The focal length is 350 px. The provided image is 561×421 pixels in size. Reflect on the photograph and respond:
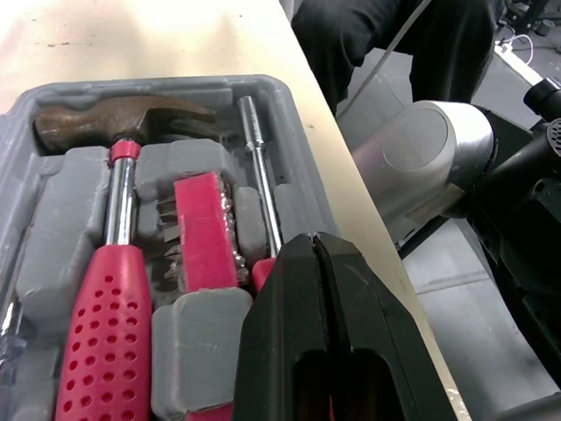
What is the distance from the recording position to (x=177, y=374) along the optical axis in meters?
0.087

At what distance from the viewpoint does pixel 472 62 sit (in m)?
0.771

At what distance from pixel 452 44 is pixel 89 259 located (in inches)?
33.66

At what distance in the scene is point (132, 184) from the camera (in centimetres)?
12.7

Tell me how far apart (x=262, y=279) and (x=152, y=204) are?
2.09 inches

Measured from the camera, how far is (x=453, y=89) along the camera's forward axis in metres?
0.814

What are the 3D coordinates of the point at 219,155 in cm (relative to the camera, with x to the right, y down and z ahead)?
(-2.4, -2.1, 13.2)

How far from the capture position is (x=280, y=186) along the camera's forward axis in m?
0.128

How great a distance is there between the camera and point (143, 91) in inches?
6.08

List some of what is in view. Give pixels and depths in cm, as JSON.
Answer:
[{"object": "driver", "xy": [260, 167], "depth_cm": 13.4}]

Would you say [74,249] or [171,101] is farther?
[171,101]

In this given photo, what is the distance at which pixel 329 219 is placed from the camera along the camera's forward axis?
116 millimetres

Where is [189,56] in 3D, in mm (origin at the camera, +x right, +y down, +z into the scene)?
(-57, -95, 210)

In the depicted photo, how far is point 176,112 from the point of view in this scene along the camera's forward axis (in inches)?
5.69

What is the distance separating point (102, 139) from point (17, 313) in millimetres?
73

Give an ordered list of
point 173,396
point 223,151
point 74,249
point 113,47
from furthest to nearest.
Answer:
point 113,47, point 223,151, point 74,249, point 173,396

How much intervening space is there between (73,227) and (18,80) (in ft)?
0.440

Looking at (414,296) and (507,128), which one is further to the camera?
(507,128)
